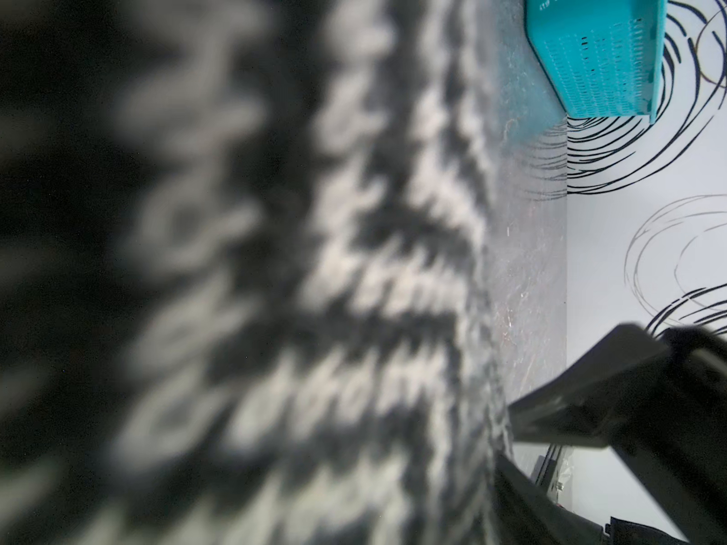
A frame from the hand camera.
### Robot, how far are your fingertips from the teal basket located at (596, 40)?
16.6 in

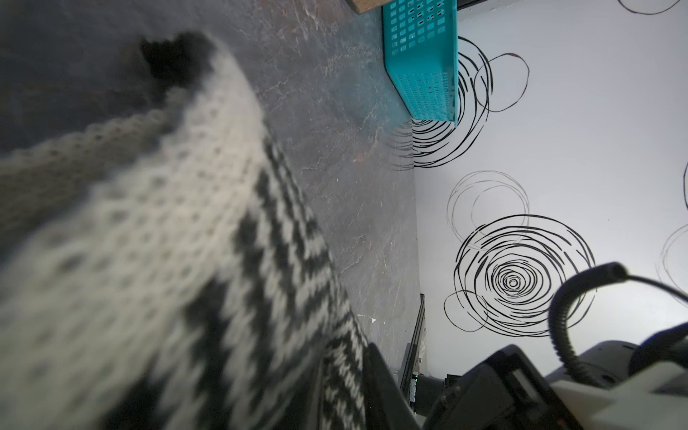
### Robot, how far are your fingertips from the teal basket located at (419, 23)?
15.9 in

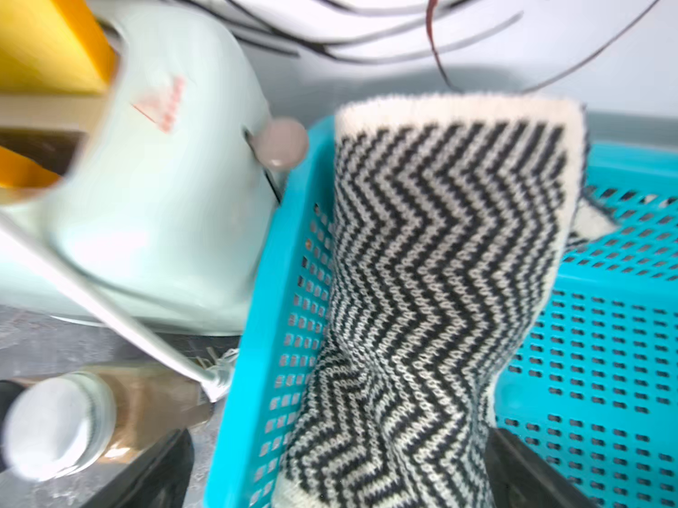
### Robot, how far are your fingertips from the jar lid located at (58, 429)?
5.4 in

